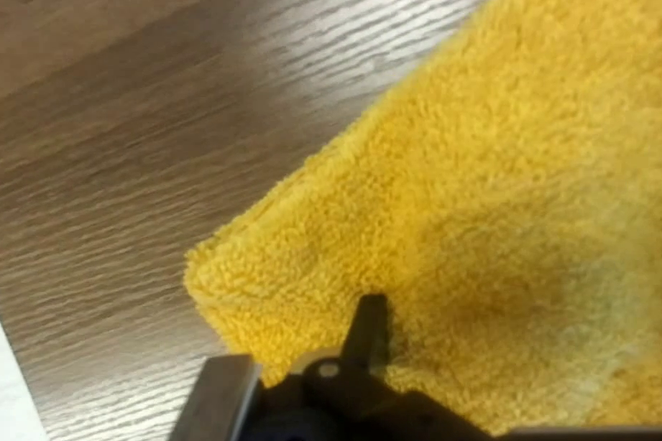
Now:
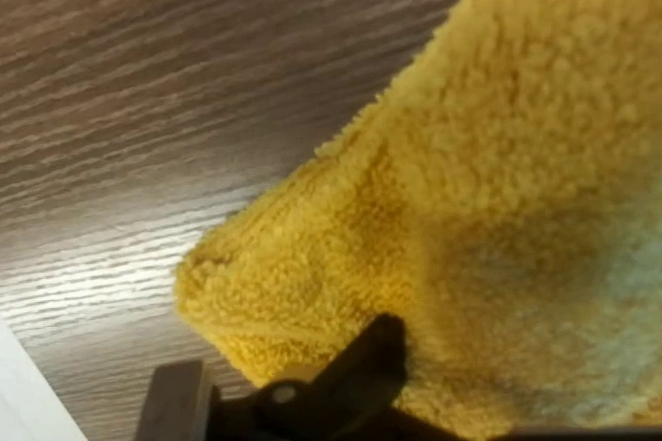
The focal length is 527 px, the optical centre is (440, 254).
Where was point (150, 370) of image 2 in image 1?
[137, 364]
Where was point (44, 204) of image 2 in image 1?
[63, 197]
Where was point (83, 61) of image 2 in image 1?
[120, 64]
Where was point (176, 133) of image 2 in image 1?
[189, 118]
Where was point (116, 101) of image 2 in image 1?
[142, 96]
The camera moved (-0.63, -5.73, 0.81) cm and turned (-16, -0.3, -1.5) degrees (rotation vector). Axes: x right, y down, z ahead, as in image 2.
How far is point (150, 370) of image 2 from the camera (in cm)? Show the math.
Match in image 1: (137, 364)
Lens distortion: small
Without the rotation = (137, 364) rotated by (16, 0.3, 1.5) degrees = (145, 207)
Shift in y = 207 - 370 = -163 px
Pixels from centre = 207 - 254 = -47 px
Depth = (focal length · move down - pixels from centre · move ahead) / shift = (527 · (-5.73) - (-47) · 0.81) / (-163) = (-3019.71 - (-38.07)) / (-163) = -2981.64 / (-163) = 18.3 cm
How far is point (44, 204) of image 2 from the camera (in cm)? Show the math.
Match in image 1: (63, 197)
Lens distortion: small
Without the rotation = (63, 197) rotated by (16, 0.3, 1.5) degrees = (42, 29)
Shift in y = 29 - 204 = -175 px
Pixels from centre = 29 - 254 = -225 px
Depth = (focal length · move down - pixels from centre · move ahead) / shift = (527 · (-5.73) - (-225) · 0.81) / (-175) = (-3019.71 - (-182.25)) / (-175) = -2837.46 / (-175) = 16.2 cm
